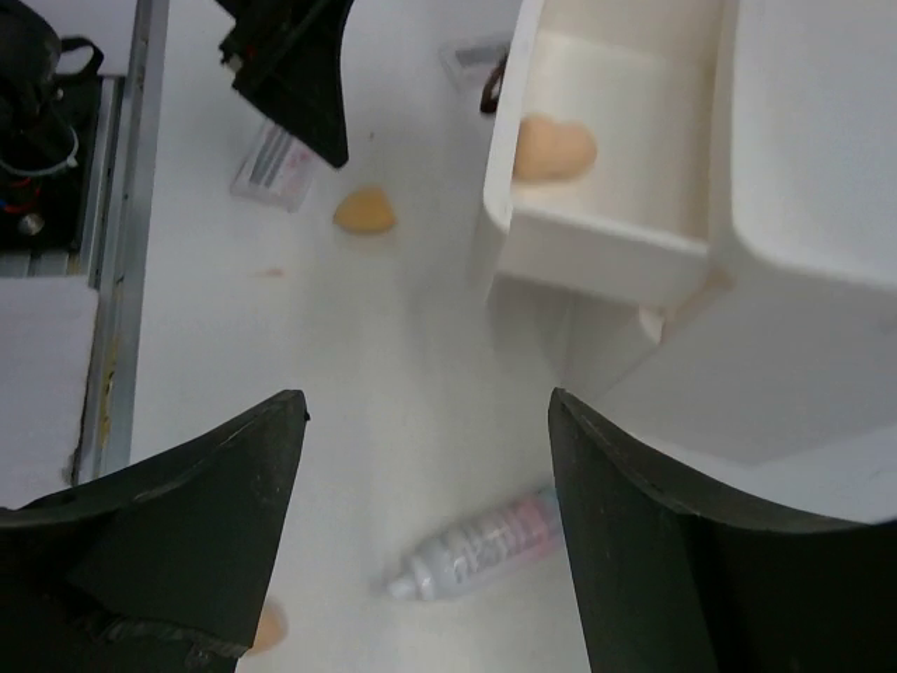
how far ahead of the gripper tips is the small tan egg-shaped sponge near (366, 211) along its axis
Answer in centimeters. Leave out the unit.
34.1
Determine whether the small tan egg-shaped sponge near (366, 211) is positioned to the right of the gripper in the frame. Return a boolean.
False
